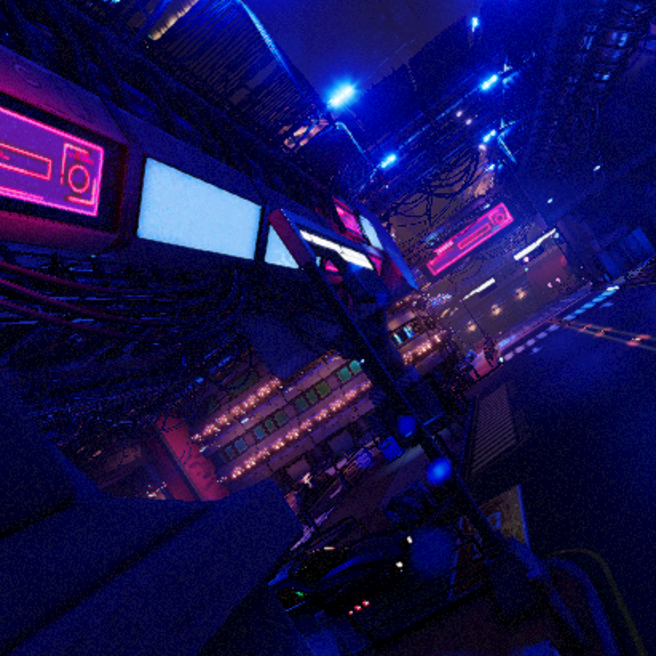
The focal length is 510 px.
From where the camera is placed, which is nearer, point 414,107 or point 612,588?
point 612,588

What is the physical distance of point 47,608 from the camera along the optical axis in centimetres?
230

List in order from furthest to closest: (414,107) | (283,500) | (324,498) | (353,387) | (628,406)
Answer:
(353,387) > (414,107) > (324,498) > (628,406) > (283,500)

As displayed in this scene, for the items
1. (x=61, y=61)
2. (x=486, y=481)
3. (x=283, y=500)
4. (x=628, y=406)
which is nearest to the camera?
(x=283, y=500)

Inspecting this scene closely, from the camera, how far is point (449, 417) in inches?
1088

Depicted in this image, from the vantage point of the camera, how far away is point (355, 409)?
45172 millimetres

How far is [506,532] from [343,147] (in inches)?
629

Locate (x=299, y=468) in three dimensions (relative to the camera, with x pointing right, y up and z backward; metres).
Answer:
(-2.43, -13.18, -47.69)

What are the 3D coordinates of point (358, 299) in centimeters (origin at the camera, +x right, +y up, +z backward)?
(67, 56, -1036)

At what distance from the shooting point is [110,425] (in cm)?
3680

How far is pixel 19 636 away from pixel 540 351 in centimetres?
3323

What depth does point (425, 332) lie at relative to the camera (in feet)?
150

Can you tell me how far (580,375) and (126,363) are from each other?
23864 millimetres

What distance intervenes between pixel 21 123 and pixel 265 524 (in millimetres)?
6333

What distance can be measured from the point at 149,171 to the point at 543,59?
71.8 ft

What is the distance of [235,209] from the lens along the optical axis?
12289 mm

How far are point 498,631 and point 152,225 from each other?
8.82m

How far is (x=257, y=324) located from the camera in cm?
3190

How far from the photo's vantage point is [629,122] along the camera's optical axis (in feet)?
135

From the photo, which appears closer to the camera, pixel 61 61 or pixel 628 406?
pixel 61 61

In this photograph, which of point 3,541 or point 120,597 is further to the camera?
point 3,541

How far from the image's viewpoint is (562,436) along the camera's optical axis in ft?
45.3

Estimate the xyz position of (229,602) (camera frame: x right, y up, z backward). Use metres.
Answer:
(-0.50, -1.42, -2.65)
